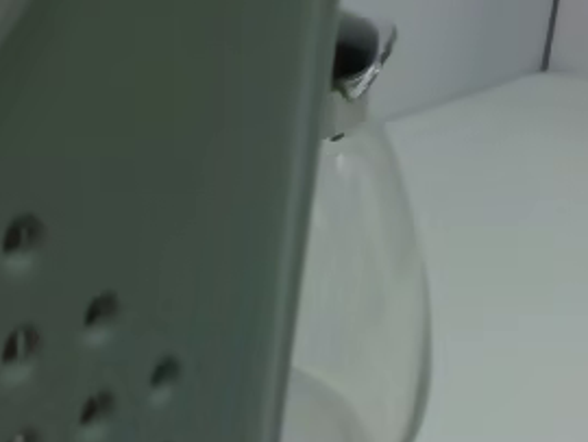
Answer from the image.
<question>I want to know how far pixel (188, 408) is from the camera. Roughly is fine. Spell it out.</question>
<answer>one hundred forty-one millimetres</answer>
<question>I want to know how far pixel (364, 384) is from the camera. Roughly is fine. Spell it out.</question>
<answer>three hundred thirty-six millimetres</answer>
<question>I want to know how far pixel (484, 212) is from the camera. Roughly is fine. Spell it out.</question>
<answer>five hundred sixty-five millimetres</answer>
<question>I want to know how far pixel (445, 277) is from the camera. Roughly is fine. Spell it out.</question>
<answer>four hundred ninety-three millimetres</answer>
